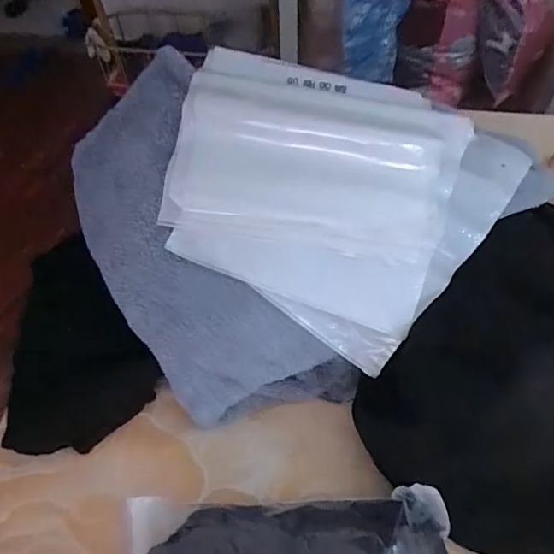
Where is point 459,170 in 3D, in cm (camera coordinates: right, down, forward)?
(23.9, -14.0, 62.9)

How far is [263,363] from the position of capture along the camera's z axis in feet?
2.045

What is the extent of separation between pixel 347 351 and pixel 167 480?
29.6cm

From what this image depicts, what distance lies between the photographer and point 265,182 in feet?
1.936

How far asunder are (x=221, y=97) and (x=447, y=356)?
43.5 cm

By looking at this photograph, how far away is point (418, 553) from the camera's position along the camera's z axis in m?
0.494

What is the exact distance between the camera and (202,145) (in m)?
0.599

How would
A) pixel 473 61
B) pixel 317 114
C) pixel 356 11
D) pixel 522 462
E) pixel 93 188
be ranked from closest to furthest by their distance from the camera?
pixel 522 462, pixel 317 114, pixel 93 188, pixel 356 11, pixel 473 61

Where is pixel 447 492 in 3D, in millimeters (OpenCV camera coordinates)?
(202, 255, 568)

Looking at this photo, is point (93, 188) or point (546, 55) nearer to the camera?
point (93, 188)

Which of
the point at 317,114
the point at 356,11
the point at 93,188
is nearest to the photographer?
the point at 317,114

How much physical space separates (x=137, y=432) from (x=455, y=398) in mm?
429

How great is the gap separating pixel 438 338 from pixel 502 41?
1.234m

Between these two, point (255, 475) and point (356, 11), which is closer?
point (255, 475)

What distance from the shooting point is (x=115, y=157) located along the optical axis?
71.5cm

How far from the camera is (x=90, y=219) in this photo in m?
0.705

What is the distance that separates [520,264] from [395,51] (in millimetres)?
1099

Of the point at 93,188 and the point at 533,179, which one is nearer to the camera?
the point at 533,179

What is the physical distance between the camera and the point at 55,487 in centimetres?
63.6

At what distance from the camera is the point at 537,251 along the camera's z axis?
24.54 inches

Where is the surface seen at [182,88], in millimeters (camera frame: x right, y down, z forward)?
(-131, -262, 666)

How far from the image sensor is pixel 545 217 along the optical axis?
65.5 centimetres

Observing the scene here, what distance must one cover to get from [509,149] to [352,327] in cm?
34.5
